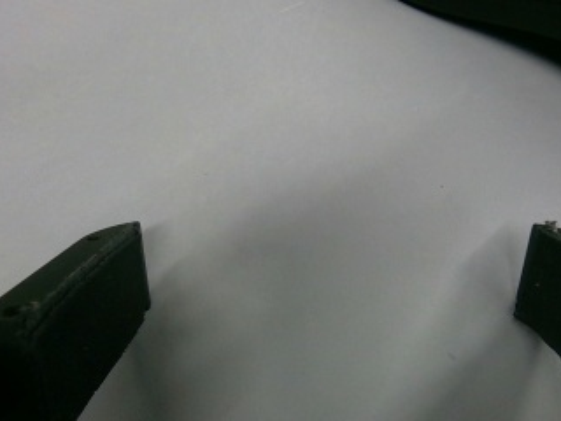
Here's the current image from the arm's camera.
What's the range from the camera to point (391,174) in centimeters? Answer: 11.9
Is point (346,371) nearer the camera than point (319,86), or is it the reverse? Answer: point (346,371)
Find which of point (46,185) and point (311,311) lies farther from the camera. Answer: point (46,185)
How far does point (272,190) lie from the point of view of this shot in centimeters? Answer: 11.9
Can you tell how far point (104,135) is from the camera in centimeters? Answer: 13.1
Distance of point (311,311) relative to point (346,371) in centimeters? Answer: 1.7
